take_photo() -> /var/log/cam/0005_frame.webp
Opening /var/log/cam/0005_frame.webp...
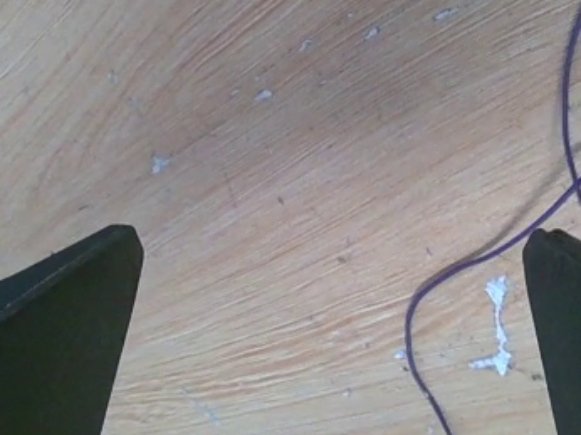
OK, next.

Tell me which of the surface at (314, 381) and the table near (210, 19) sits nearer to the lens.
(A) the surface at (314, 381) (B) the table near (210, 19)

(B) the table near (210, 19)

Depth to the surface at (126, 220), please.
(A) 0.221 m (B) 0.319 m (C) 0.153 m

(B) 0.319 m

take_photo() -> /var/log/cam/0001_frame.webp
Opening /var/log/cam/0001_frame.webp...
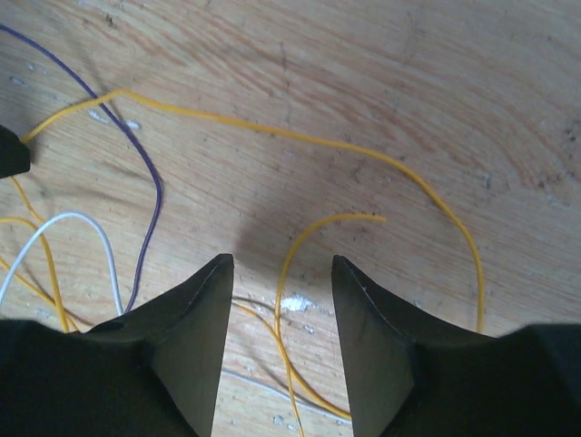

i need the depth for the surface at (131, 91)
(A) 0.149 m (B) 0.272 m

(A) 0.149 m

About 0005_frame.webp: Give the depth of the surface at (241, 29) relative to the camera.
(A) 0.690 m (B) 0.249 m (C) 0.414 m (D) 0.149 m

(B) 0.249 m

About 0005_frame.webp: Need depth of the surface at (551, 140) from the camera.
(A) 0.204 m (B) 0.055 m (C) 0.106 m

(A) 0.204 m

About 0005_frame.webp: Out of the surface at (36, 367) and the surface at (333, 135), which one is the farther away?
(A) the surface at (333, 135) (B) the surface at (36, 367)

(A) the surface at (333, 135)

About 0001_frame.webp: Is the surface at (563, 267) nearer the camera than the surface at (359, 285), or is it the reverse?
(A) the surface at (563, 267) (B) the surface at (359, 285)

(B) the surface at (359, 285)

